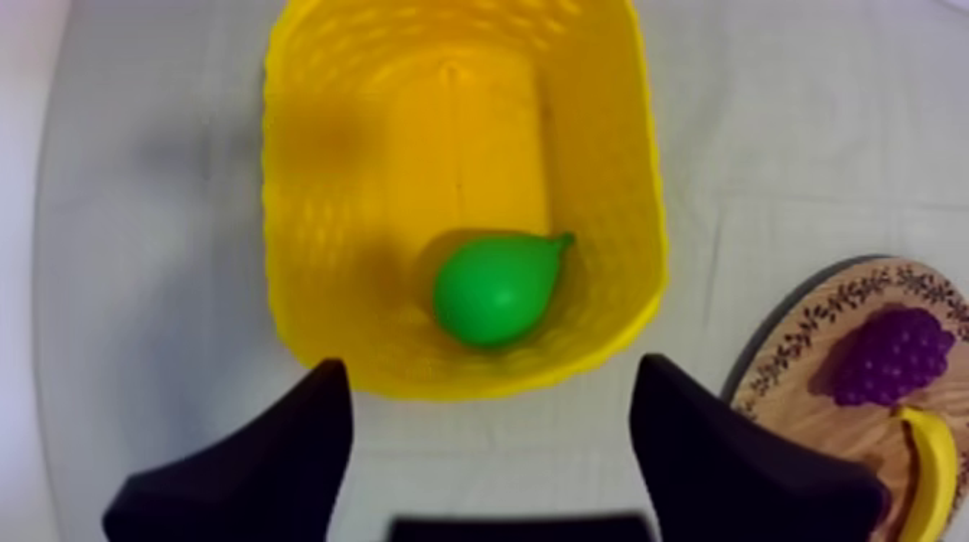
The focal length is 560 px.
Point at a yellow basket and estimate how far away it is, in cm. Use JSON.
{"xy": [613, 173], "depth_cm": 30.3}
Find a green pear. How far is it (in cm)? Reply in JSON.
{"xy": [495, 289], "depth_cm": 30.4}
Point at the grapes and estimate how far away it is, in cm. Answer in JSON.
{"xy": [894, 353], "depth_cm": 32.9}
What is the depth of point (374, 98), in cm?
35.1
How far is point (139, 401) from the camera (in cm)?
35.3
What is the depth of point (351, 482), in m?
0.36
